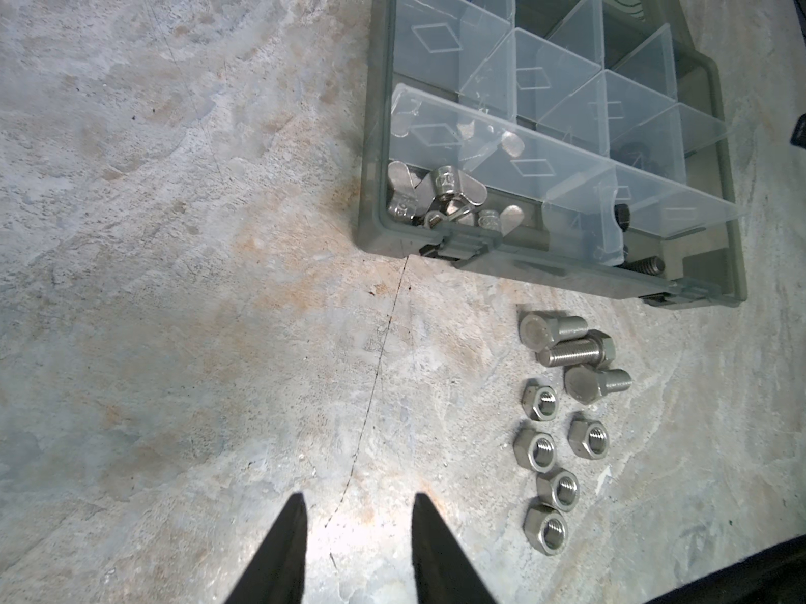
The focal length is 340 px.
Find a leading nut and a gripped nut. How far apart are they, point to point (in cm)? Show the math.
Leading nut: at (534, 446), depth: about 22.1 cm
Gripped nut: at (587, 433), depth: about 23.7 cm
Gap across the image: about 4.5 cm
Depth gap = 23.7 - 22.1 = 1.6 cm
Straight-line distance = sqrt(gap across the image^2 + depth gap^2) = sqrt(4.5^2 + 1.6^2) = 4.8 cm
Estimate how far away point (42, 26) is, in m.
0.176
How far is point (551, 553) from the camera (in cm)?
21.4
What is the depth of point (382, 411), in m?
0.205
